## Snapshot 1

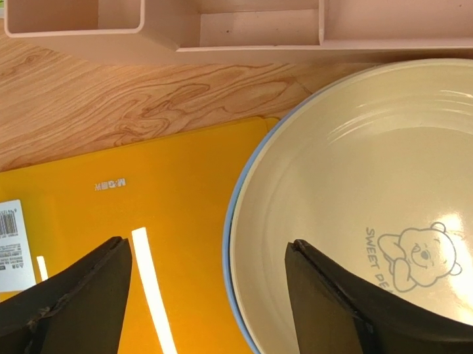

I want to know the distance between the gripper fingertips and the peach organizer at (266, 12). The gap between the jaw tips and the peach organizer at (266, 12) is about 17.1 cm.
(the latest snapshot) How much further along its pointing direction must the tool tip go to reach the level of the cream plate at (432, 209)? The forward offset of the cream plate at (432, 209) from the gripper's fingertips along the gripper's pointing direction is 5.9 cm.
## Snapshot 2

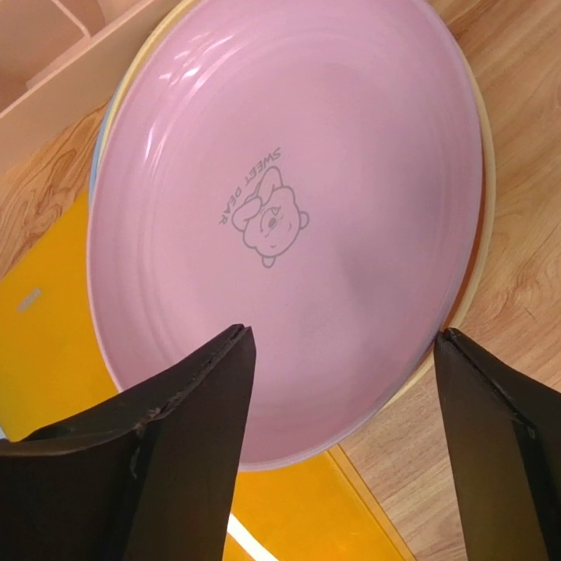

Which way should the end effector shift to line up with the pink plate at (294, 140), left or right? For alignment with the pink plate at (294, 140), the direction of travel is left.
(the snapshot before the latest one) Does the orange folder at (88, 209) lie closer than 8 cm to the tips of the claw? no
